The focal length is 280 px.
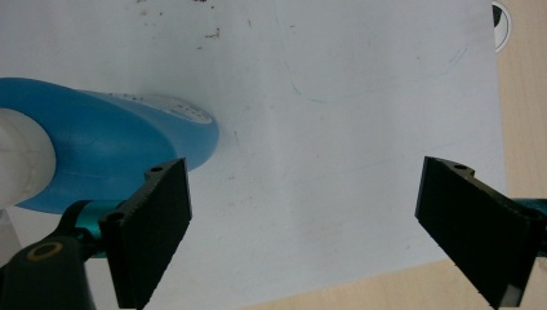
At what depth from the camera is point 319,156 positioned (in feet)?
0.920

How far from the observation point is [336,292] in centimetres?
31.4

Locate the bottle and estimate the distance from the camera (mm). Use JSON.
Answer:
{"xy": [110, 151], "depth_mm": 110}

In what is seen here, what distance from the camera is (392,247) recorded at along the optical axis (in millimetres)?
299

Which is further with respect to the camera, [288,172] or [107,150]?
[288,172]

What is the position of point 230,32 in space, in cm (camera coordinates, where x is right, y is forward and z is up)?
(-3.9, 25.8, 11.2)

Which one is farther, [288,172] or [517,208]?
[288,172]

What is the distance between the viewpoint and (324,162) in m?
0.281

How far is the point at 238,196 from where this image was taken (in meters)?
0.283

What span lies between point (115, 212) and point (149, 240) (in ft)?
0.042

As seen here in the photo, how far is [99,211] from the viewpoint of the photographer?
0.072 m

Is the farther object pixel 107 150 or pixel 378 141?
pixel 378 141

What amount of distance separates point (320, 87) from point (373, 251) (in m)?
0.181

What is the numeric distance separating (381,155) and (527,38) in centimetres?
19.5

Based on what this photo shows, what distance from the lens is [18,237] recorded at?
0.279 metres

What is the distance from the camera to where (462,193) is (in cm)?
7.8

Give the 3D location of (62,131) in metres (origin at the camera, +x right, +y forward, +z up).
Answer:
(-0.075, 0.099, 0.008)

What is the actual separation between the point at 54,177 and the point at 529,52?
411mm
